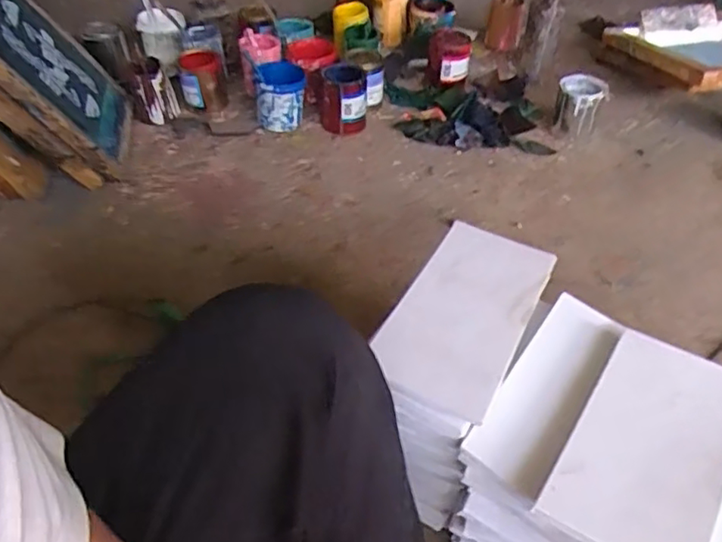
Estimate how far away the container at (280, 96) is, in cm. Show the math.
Edges: (280, 60), (280, 133)
True size ≈ 17.9 cm
Apparent size = 133 - 60 = 73 px
Focal length ≈ 610 px
Distance from the camera = focal length * true size / apparent size = 610 * 17.9 / 73 = 149.6 cm
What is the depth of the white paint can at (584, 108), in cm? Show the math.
Edges: (579, 73), (579, 136)
True size ≈ 15.1 cm
Apparent size = 136 - 73 = 63 px
Distance from the camera = focal length * true size / apparent size = 610 * 15.1 / 63 = 146.2 cm
